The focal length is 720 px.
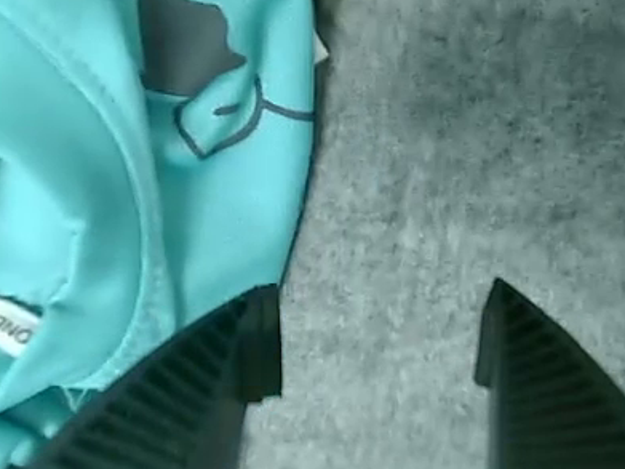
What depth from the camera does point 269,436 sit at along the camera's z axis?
21.3cm

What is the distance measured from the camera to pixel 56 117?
135 millimetres

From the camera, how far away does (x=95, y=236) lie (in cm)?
14.9

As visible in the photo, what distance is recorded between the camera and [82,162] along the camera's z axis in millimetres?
142

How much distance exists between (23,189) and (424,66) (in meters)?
0.102

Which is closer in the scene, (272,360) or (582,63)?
(272,360)

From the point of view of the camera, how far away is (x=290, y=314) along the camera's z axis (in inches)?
8.02

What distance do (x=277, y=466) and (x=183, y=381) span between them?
4.70 inches

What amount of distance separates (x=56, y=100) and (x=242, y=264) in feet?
0.224

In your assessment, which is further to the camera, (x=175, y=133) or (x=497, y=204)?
(x=497, y=204)

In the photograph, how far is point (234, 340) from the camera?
0.379 feet

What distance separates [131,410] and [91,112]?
2.56 inches

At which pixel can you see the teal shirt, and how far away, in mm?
(7,117), 130 mm

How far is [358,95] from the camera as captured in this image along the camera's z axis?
0.617 ft

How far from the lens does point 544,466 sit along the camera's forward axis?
0.088 metres

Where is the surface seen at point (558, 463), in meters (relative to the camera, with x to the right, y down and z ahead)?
(0.029, 0.027, 0.088)

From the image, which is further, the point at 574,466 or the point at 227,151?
the point at 227,151

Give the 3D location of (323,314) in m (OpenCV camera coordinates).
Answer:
(0.003, 0.022, 0.203)
